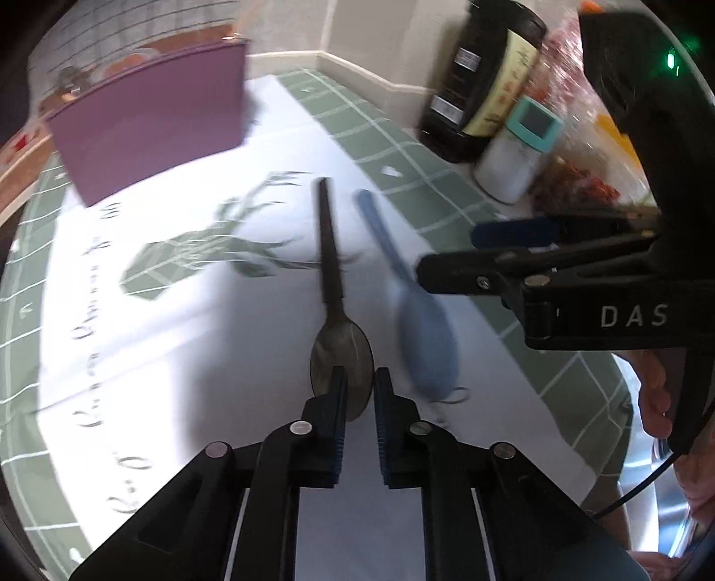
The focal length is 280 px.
What's the distance to the black-handled metal spoon at pixel (333, 277) from the camera position in metres? Reply in plain English.
Roughly 0.16m from the viewpoint.
From the camera, how far is the blue plastic spoon at pixel (416, 309) in metres? Reply in plain English.
The blue plastic spoon at pixel (416, 309) sits about 0.16m away.
The white placemat at pixel (179, 340) is how far from the camera in metres? Reply in plain English.
It's about 0.12m away.
Camera distance of point (300, 74) in metres? Reply in plain English.
Depth: 0.30m.
Please tell me the depth of point (259, 372) as seen from the camera. Measure in metres. Reply in plain English.
Around 0.12m.
What's the distance to point (472, 221) from the camera position in metres? Reply in plain English.
Maybe 0.20m.
